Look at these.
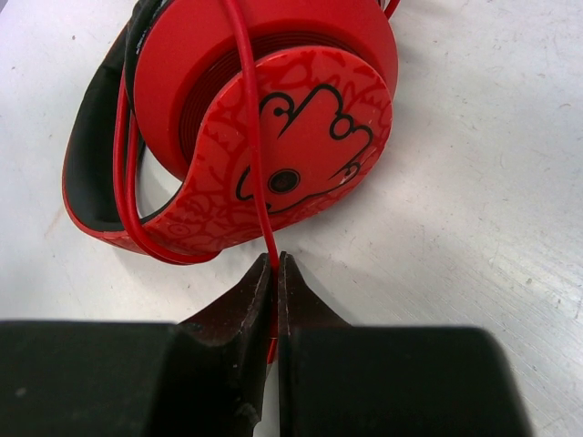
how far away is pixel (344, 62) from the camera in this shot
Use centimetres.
Around 8.5 cm.
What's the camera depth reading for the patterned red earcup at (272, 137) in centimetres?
Around 9.3 cm.
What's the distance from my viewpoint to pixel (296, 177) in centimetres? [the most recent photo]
Around 10.8 cm.
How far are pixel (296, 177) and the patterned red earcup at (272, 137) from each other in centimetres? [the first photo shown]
Around 1.8 cm.
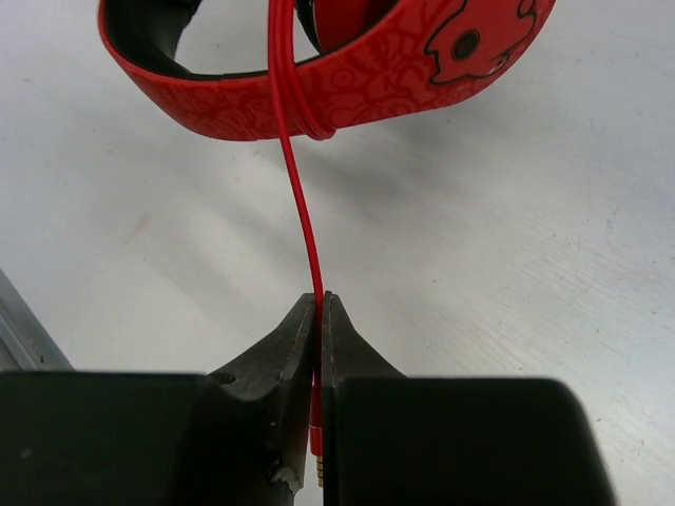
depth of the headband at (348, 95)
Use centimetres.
Around 13.2 cm.
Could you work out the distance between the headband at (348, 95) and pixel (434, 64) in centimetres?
Around 2.8 cm.
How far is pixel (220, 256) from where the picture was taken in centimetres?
Around 28.7 cm.
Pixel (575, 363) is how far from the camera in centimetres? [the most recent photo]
Around 20.9 cm.
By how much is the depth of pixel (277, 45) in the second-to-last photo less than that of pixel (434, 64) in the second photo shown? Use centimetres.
4.4 cm.
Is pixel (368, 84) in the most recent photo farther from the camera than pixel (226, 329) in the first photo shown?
Yes.
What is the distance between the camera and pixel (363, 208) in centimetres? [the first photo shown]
Around 14.1 cm.
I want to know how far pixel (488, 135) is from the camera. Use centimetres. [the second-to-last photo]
Around 12.5 cm.
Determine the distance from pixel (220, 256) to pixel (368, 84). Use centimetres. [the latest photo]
Around 18.9 cm.
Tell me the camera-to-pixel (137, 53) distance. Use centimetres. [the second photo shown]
Around 15.8 cm.
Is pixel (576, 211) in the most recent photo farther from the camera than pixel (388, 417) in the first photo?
Yes.
